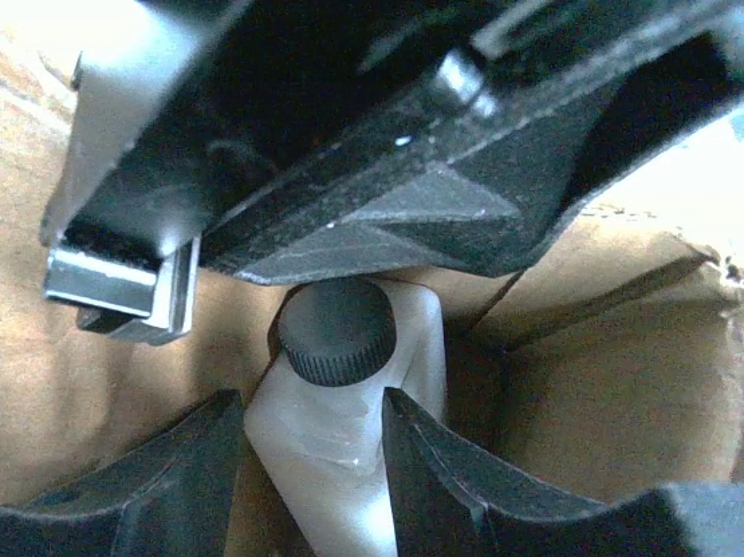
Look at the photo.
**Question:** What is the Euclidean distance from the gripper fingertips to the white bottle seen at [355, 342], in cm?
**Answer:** 2.0 centimeters

